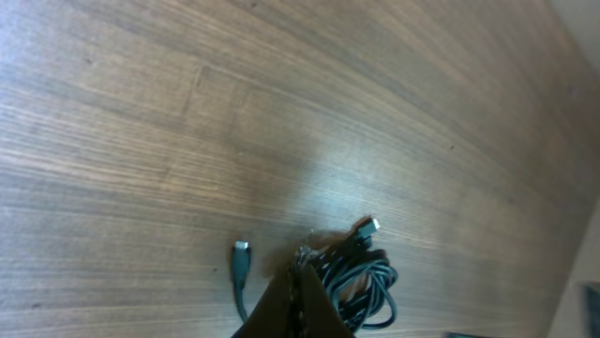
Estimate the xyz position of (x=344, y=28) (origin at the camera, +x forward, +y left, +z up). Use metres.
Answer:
(0.268, -0.039, 0.125)

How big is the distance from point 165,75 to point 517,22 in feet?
1.482

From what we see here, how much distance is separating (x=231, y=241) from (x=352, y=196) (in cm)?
13.0

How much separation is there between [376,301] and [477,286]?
0.273m

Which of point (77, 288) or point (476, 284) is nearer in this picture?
point (77, 288)

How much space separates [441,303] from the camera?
1.464 feet

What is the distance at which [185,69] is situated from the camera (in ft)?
0.686

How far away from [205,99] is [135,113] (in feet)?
0.155

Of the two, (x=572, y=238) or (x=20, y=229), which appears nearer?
(x=20, y=229)

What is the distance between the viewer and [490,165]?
440 millimetres

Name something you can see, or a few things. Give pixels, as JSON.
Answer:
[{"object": "cables", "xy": [361, 276]}]

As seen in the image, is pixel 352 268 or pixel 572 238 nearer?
pixel 352 268

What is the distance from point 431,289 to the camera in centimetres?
42.5

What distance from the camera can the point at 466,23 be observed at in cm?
35.0

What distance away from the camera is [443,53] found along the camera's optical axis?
0.341m

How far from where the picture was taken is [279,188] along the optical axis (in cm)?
26.6

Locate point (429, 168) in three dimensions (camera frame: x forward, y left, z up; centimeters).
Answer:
(36.9, -15.7, 0.2)

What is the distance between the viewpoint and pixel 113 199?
202mm
